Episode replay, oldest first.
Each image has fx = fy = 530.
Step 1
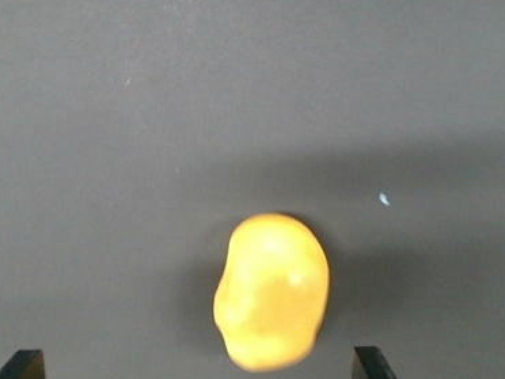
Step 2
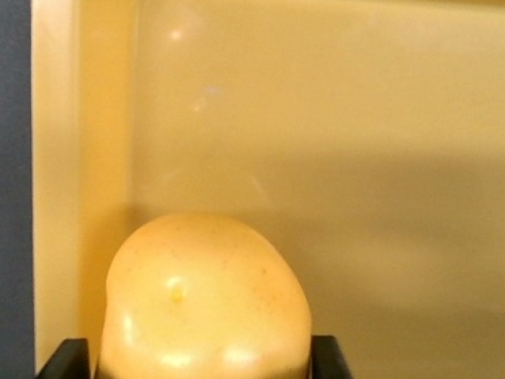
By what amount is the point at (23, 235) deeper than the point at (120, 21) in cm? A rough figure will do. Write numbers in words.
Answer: three centimetres
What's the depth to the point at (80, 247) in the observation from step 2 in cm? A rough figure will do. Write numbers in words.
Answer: seventeen centimetres
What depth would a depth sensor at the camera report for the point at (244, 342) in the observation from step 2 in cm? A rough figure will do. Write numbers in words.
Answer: thirteen centimetres
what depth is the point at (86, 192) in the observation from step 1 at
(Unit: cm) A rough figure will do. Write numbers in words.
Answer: thirty-three centimetres
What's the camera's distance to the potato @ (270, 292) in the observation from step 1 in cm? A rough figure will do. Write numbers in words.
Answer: thirty centimetres
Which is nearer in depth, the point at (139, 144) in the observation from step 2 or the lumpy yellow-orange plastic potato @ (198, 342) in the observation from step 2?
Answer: the lumpy yellow-orange plastic potato @ (198, 342) in the observation from step 2
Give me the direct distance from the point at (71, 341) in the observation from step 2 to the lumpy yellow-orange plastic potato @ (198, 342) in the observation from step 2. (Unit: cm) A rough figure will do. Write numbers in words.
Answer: four centimetres
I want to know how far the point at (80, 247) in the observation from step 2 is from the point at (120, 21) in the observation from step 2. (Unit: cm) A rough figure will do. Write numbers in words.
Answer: seven centimetres
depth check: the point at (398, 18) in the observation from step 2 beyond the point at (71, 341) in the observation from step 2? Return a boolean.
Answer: true
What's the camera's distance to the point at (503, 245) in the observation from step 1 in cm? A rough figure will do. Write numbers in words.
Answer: thirty-four centimetres
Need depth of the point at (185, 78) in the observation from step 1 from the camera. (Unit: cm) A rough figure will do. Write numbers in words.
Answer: thirty-two centimetres
